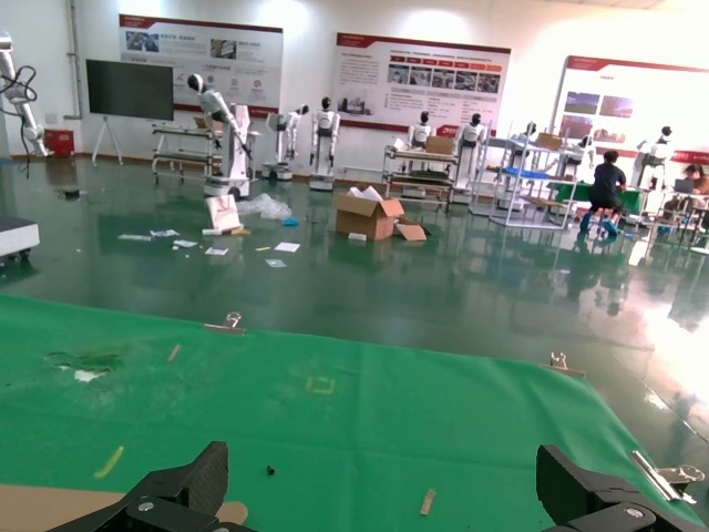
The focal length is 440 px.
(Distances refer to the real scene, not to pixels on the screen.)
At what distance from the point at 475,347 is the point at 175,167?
598.1 cm

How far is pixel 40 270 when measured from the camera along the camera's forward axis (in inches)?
110.46

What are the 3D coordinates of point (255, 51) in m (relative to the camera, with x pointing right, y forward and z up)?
(-1.551, 6.589, 3.322)

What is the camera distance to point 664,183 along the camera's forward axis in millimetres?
5241

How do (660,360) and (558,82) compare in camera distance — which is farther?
(558,82)

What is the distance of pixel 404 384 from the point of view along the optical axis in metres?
0.657

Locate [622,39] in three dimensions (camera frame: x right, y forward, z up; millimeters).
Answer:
(3469, 5613, 3005)

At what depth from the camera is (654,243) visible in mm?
5478

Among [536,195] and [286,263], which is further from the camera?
[536,195]

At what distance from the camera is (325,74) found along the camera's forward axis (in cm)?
647.9

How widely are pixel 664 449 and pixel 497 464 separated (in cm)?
205.9

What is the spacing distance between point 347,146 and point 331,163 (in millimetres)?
417

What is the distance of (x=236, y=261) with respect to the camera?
3.527 metres

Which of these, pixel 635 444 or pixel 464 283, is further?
pixel 464 283

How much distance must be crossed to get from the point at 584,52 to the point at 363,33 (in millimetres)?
3015

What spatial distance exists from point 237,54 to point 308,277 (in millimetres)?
4876

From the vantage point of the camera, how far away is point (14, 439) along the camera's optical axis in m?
0.471

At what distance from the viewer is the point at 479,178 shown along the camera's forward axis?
20.449ft

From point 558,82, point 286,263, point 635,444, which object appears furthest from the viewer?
point 558,82

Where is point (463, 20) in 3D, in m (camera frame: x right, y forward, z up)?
(1.469, 5.922, 3.419)

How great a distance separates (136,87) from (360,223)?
5.045m

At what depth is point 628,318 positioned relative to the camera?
3480 mm

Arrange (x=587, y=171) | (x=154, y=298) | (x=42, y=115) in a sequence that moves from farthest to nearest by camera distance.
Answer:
1. (x=42, y=115)
2. (x=587, y=171)
3. (x=154, y=298)
